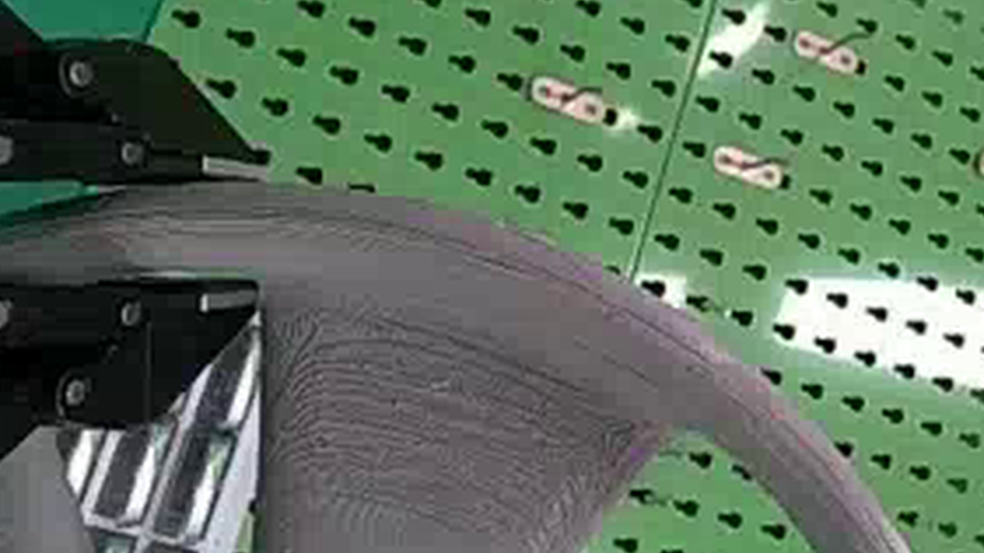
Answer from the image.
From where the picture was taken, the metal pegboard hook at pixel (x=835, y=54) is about 810 millimeters away.
